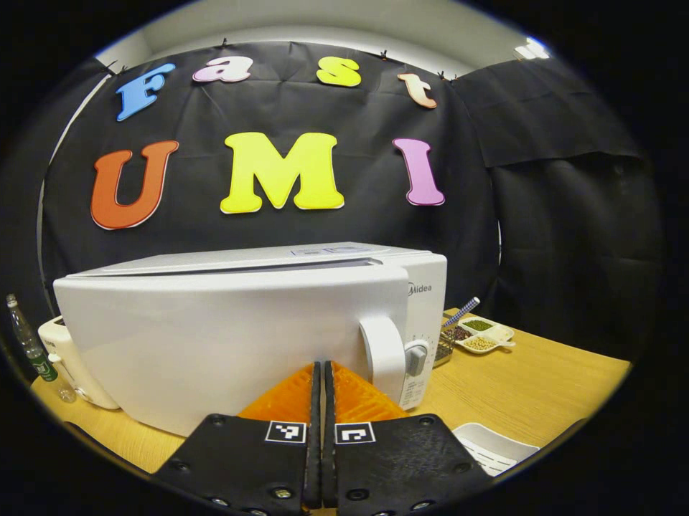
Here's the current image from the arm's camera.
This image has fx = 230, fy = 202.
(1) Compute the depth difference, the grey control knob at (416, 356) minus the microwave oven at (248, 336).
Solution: Around 5.8 cm.
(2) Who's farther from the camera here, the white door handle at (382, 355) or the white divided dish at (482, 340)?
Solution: The white divided dish.
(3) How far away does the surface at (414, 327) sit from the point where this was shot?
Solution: Around 20.2 cm.
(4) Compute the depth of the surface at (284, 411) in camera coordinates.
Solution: Around 8.2 cm.
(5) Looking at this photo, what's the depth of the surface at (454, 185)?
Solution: Around 83.3 cm.
